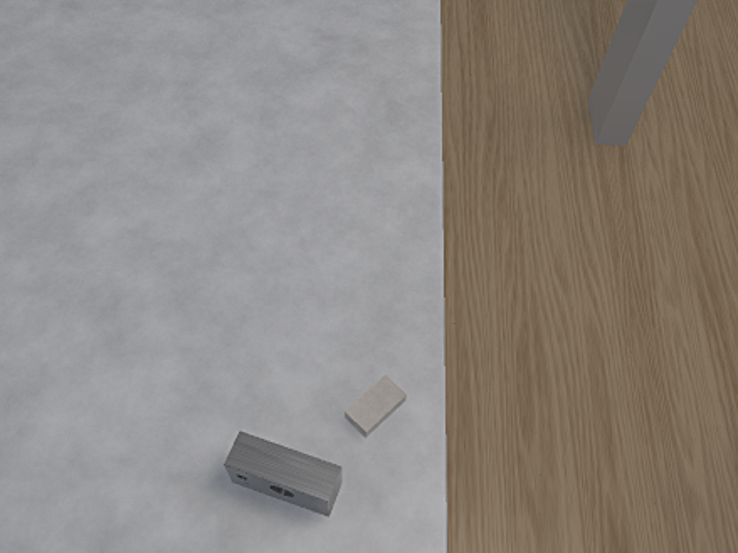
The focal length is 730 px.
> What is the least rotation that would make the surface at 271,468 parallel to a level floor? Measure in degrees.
approx. 0 deg
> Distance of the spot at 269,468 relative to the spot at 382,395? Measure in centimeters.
approx. 15.6 cm
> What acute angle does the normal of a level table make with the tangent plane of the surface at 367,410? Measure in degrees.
approx. 90 deg
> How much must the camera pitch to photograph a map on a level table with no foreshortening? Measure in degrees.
approx. 32 deg
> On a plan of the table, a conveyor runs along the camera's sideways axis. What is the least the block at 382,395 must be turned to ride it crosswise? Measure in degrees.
approx. 43 deg
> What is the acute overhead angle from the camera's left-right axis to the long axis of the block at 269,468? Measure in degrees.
approx. 20 deg
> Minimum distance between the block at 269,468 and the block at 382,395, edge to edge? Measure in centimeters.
approx. 5.7 cm
